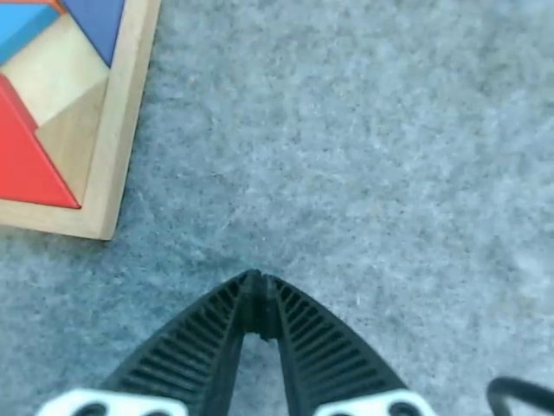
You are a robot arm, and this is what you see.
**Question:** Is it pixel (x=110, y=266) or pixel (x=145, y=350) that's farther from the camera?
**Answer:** pixel (x=110, y=266)

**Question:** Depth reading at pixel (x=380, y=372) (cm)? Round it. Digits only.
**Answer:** 8

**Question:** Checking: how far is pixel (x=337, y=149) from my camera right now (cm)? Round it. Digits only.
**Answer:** 14

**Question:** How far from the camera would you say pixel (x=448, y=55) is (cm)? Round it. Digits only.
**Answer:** 14

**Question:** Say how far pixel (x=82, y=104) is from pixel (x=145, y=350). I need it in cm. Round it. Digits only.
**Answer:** 10

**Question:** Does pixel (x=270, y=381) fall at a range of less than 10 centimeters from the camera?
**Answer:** no

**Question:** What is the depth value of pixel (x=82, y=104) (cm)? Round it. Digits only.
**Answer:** 14

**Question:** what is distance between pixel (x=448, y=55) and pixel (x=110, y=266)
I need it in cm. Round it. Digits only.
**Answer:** 14

